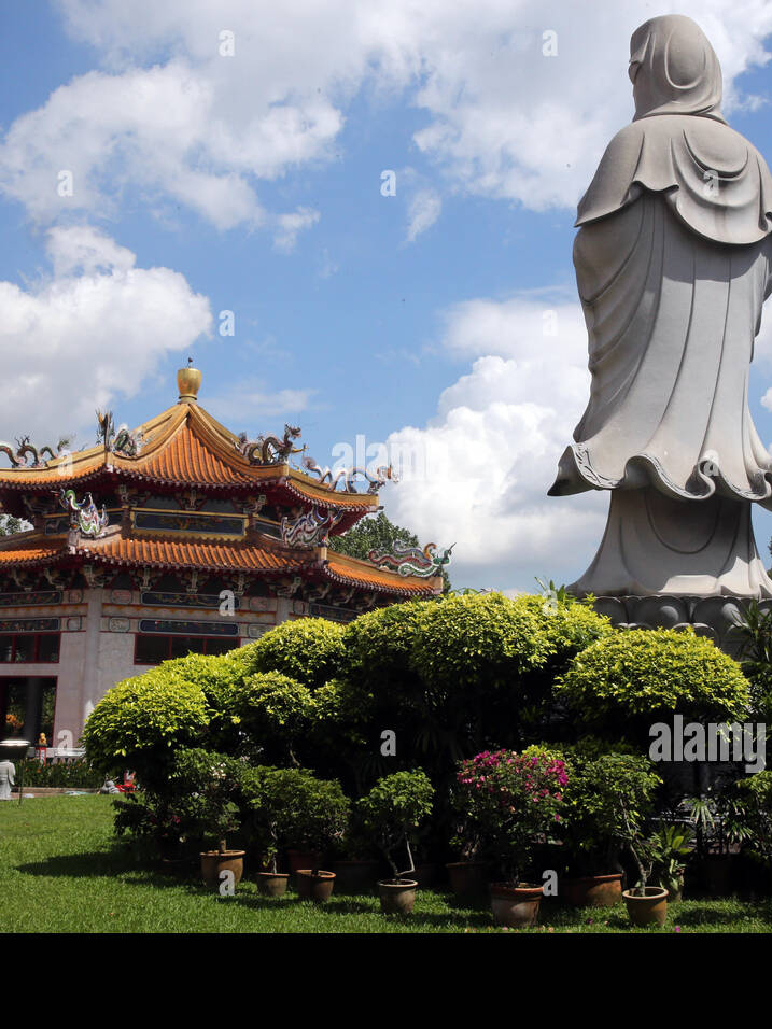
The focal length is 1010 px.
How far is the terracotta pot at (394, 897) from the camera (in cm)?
816.4
